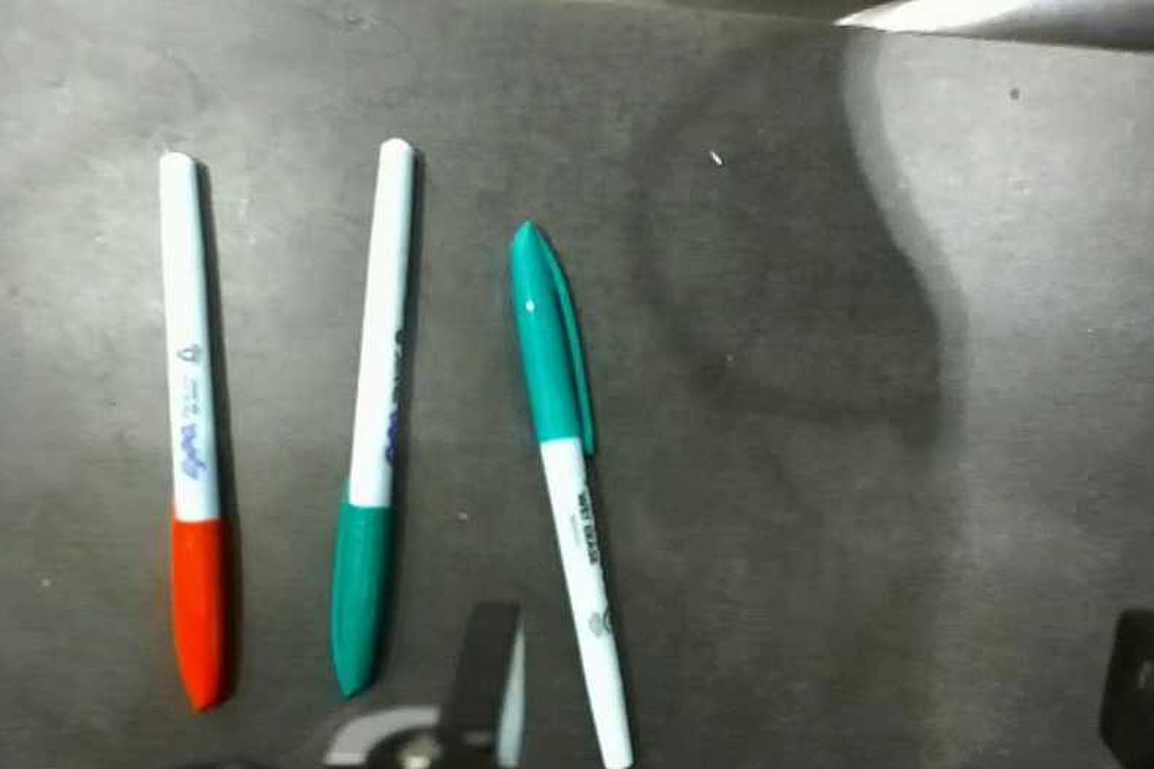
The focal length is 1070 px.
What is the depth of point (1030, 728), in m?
0.291
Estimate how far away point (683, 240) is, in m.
0.272
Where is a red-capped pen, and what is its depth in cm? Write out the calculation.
Position in the image: (180, 195)
Opposite edges: (183, 155), (202, 710)
Apparent size = sqrt((202 - 183)^2 + (710 - 155)^2) = 555 px
True size ≈ 14.3 cm
Depth = focal length * true size / apparent size = 1070 * 14.3 / 555 = 27.6 cm
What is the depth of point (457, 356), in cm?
27.9
